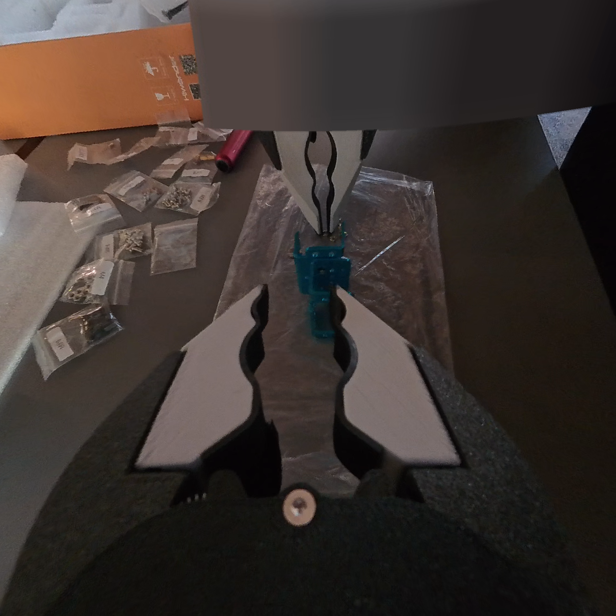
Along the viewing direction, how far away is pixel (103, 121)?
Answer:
Approx. 0.358 m
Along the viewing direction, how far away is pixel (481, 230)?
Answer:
Approx. 0.260 m
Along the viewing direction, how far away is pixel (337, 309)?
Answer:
Approx. 0.127 m
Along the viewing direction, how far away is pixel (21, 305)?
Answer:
Approx. 0.236 m
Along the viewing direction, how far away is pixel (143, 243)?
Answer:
Approx. 0.269 m
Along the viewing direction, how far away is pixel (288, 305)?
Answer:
Approx. 0.230 m
